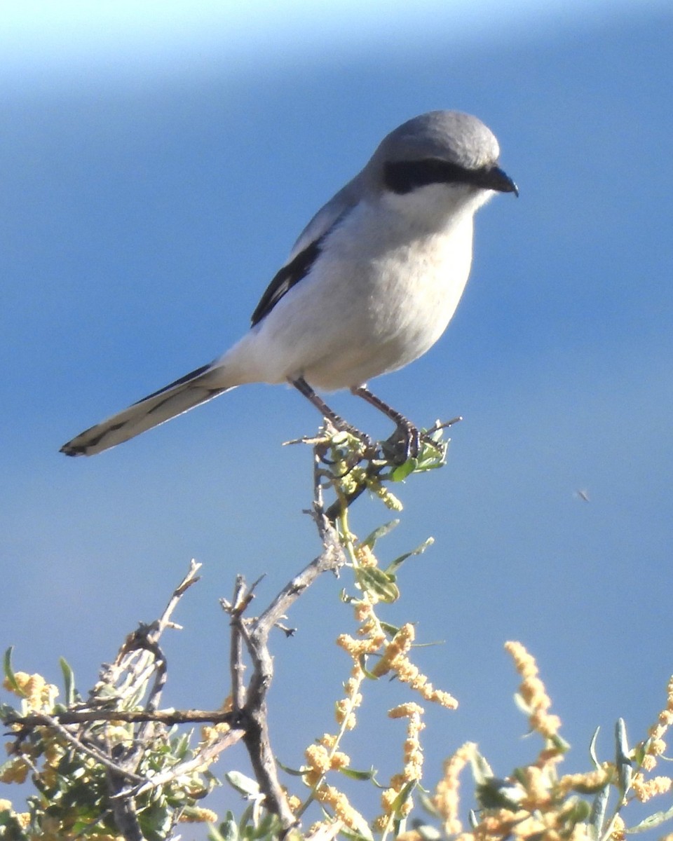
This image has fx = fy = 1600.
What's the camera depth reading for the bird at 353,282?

57.4 centimeters

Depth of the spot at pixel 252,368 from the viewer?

62.9 centimeters

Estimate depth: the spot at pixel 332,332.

57.9 centimeters

